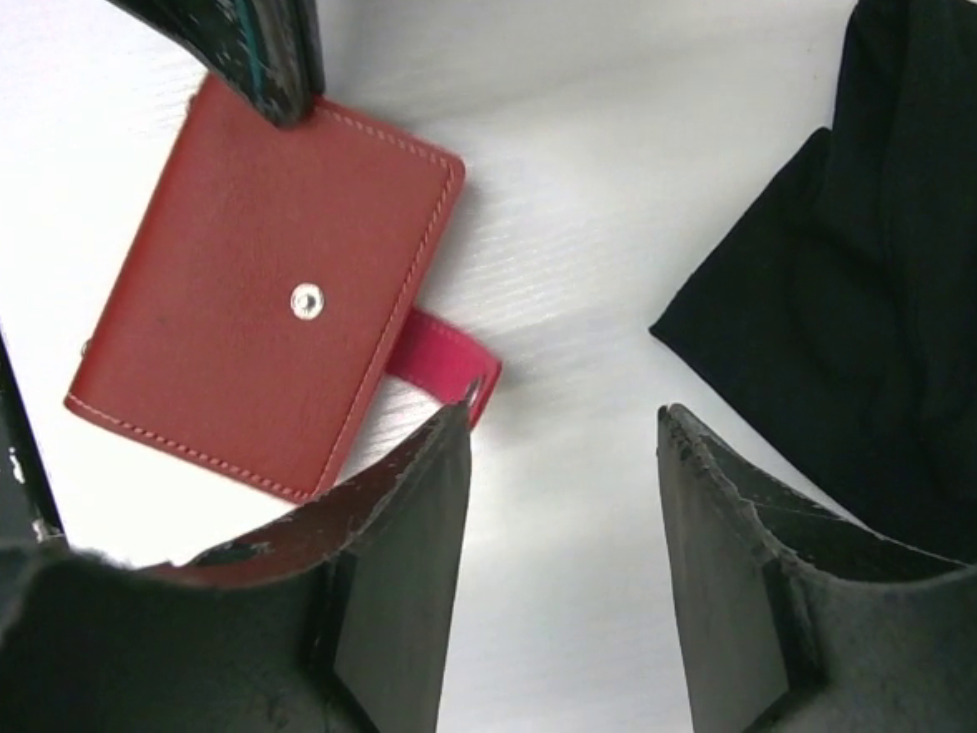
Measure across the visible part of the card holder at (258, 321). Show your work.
Real size: about 10.2 cm
Opposite edges: (138, 230), (494, 382)
Apparent size = sqrt((494 - 138)^2 + (382 - 230)^2) = 387 px
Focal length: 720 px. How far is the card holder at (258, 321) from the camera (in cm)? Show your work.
Distance from the camera = focal length * real size / apparent size = 720 * 10.2 / 387 = 19.0 cm
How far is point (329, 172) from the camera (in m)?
0.187
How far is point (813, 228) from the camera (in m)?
0.199
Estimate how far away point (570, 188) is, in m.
0.208
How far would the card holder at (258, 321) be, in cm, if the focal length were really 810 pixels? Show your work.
Distance from the camera = focal length * real size / apparent size = 810 * 10.2 / 387 = 21.3 cm
